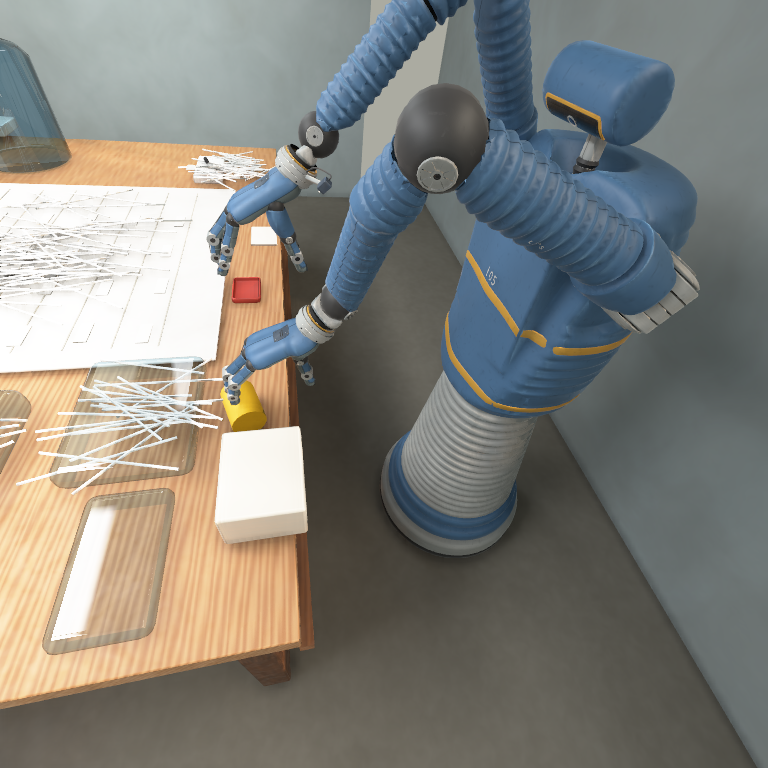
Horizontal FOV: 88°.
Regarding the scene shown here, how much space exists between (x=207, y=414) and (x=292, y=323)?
0.365m

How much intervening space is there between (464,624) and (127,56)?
4133 millimetres

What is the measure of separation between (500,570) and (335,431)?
0.973 meters

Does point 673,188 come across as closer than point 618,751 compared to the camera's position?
Yes

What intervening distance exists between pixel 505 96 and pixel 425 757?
5.947 feet

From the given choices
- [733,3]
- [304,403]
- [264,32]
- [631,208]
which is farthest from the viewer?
[264,32]

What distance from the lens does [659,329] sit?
1522 mm

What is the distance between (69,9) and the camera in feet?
8.626

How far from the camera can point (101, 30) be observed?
2.729 m

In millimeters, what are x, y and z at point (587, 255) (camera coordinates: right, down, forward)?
(282, -178, 549)

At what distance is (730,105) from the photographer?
1226 mm

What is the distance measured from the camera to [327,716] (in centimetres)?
126.5

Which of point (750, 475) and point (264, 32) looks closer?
point (750, 475)

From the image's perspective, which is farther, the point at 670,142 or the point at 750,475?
the point at 670,142

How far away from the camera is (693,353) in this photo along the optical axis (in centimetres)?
139.9

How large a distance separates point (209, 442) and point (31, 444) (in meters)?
0.419

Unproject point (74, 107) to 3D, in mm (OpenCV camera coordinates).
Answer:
(-2344, -2094, 2999)

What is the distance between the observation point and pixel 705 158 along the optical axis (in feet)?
4.298

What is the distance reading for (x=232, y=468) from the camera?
2.827ft

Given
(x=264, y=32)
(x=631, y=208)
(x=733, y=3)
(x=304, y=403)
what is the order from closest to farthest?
1. (x=631, y=208)
2. (x=733, y=3)
3. (x=304, y=403)
4. (x=264, y=32)

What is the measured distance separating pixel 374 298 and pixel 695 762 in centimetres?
261.8

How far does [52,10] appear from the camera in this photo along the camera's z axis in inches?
103.07

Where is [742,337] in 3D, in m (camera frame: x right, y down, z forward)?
(1.124, -0.146, 1.241)
